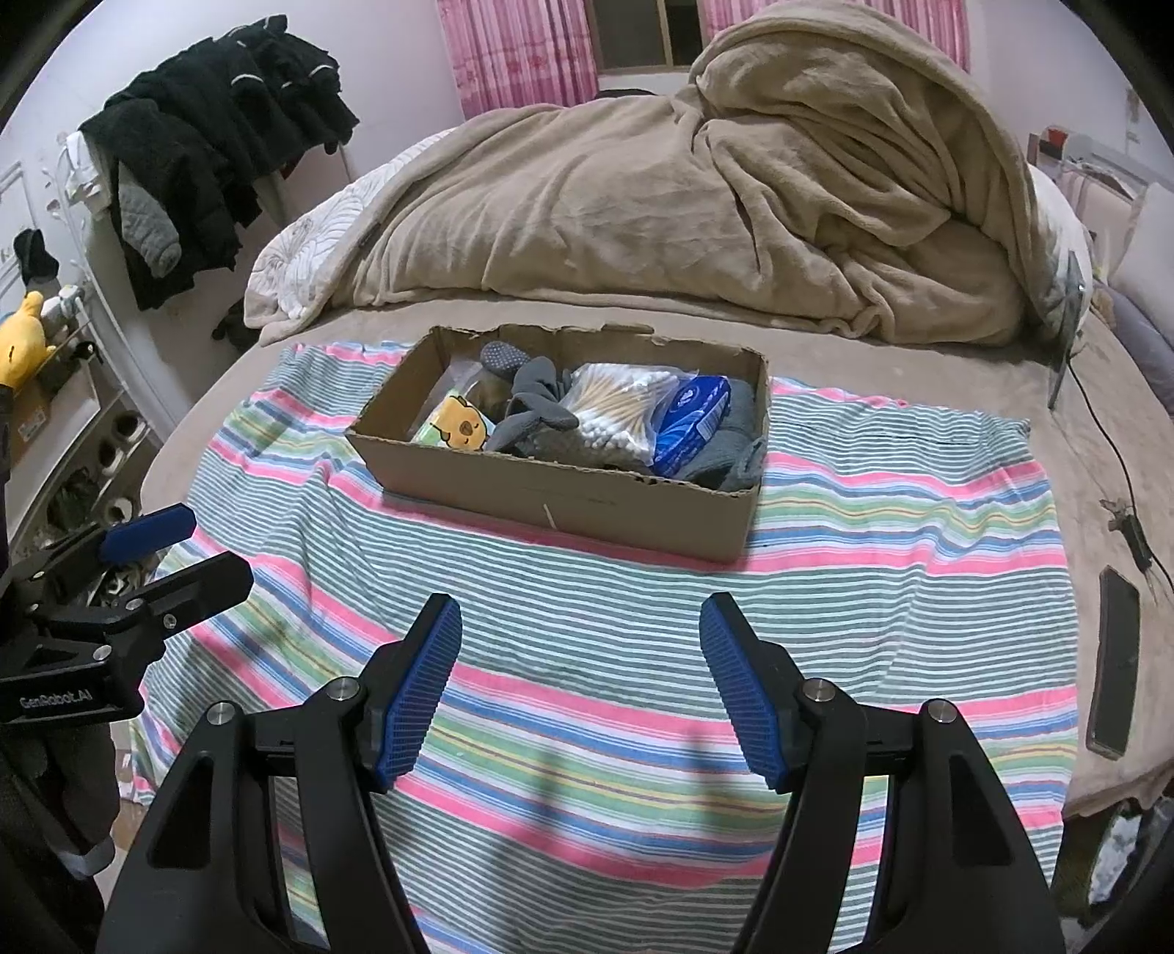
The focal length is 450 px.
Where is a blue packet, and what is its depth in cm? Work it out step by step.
Position in the image: (698, 405)
Opposite edges: (666, 411), (711, 438)
Apparent span = sqrt((711 - 666)^2 + (438 - 411)^2) = 52 px
Physical span ≈ 3.0 cm
Depth = focal length * physical span / apparent span = 450 * 3.0 / 52 = 26.0 cm
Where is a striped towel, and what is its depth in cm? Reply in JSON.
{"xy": [580, 803], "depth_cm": 18.6}
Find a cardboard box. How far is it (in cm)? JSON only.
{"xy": [629, 508], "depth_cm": 23.0}
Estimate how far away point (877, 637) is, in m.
0.186
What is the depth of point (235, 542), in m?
0.318
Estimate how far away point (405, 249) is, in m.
0.532
